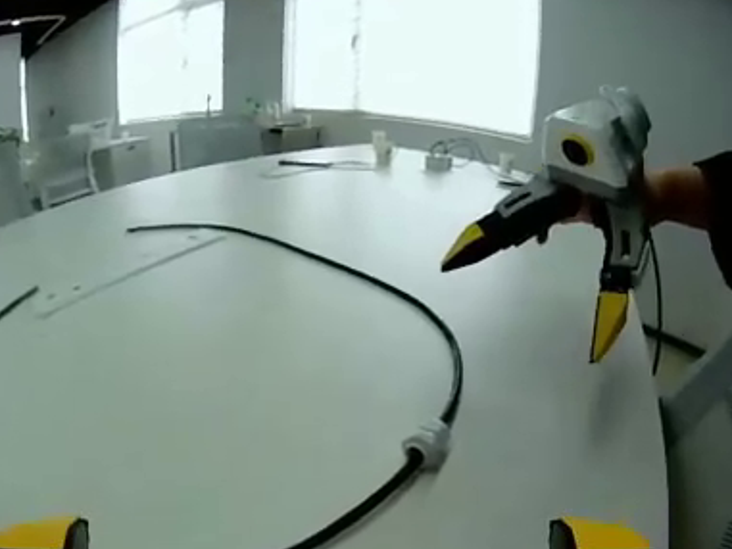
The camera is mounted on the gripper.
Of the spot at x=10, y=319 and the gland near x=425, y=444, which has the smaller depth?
The gland near x=425, y=444
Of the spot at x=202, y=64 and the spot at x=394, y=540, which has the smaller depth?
The spot at x=394, y=540
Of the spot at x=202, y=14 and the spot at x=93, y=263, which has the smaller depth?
The spot at x=93, y=263
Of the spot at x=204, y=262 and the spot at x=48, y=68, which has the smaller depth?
The spot at x=204, y=262
